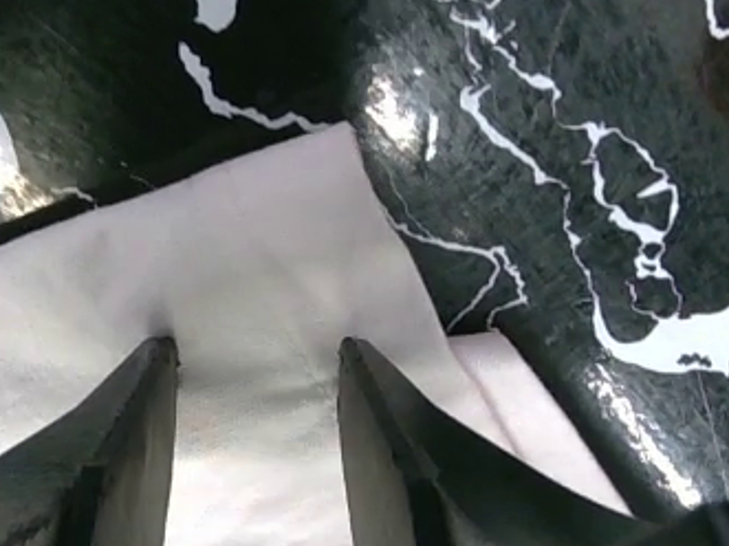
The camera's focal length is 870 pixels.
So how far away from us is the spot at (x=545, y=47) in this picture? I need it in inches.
5.3 inches from the camera.
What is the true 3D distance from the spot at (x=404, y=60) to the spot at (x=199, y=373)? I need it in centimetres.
About 6.4 centimetres, straight-line.
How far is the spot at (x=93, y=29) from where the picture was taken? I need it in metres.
The spot at (x=93, y=29) sits about 0.121 metres away.
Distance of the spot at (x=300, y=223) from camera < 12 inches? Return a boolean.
True
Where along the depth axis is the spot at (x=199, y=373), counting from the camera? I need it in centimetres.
I'd say 15.0 centimetres.
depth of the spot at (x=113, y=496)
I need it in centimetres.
Estimated at 9.1 centimetres.
